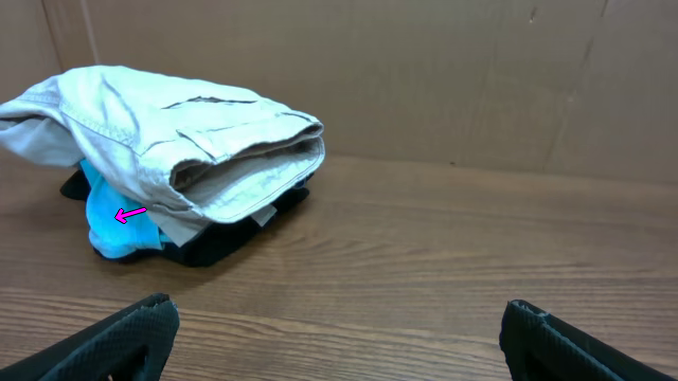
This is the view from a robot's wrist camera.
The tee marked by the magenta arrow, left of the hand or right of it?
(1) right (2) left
2
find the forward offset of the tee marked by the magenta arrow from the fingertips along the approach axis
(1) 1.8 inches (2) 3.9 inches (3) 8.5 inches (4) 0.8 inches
3
